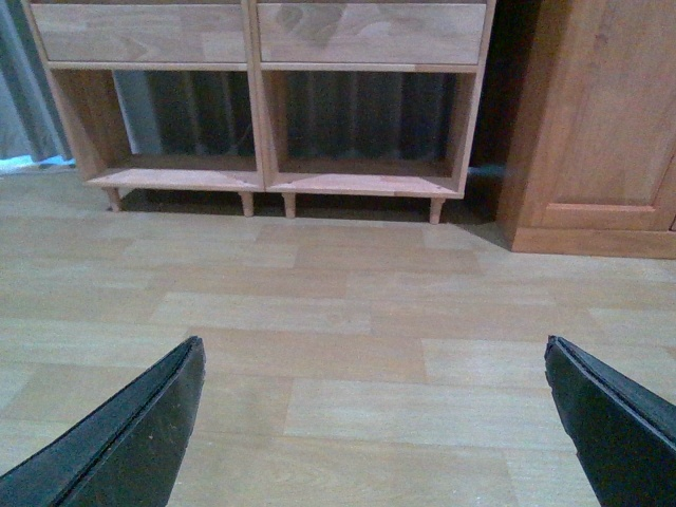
camera proximity the spot at (281, 219) vs the spot at (651, 472) ... The spot at (651, 472)
the spot at (369, 308) depth estimate ... 37.5in
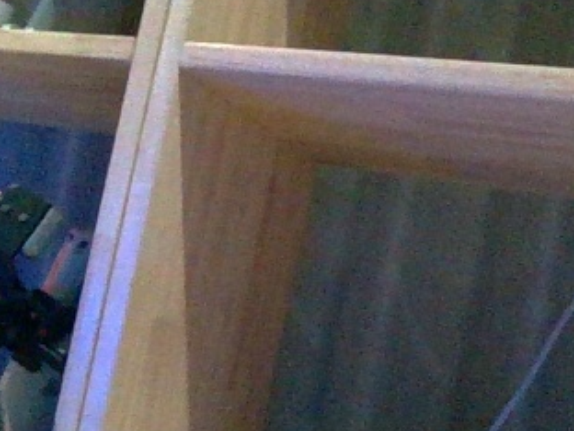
camera proximity the spot at (223, 218) vs the spot at (137, 297) ... The spot at (137, 297)
the spot at (516, 159) depth estimate ... 21.9in
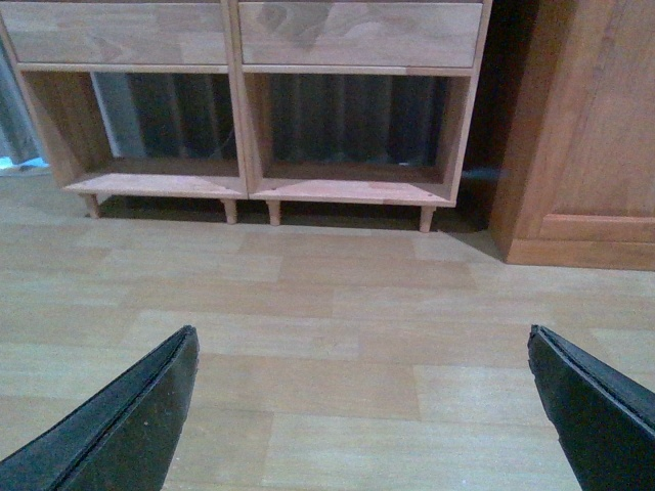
the spot at (294, 312) depth estimate ... 35.9in
